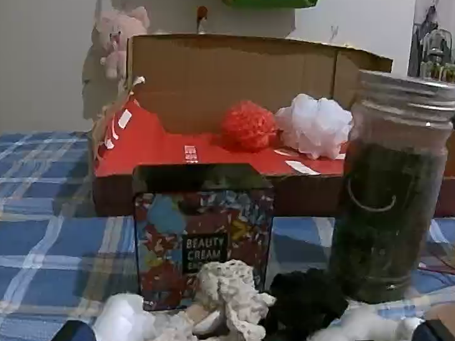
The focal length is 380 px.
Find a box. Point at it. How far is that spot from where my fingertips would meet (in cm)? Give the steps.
Where the fingertips would meet: at (251, 313), depth ≈ 13.1 cm
Box: at (194, 213), depth ≈ 17.8 cm
Ahead = object depth - fingertip depth = 17.8 - 13.1 = 4.7 cm
Right of the fingertips ≈ -2.7 cm
Down from the fingertips ≈ -3.5 cm
Total distance = √(ahead² + right² + down²) = √(4.7² + (-2.7)² + (-3.5)²) = 6.5 cm
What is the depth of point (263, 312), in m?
0.16
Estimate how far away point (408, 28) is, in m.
1.31
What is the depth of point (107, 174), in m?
0.26
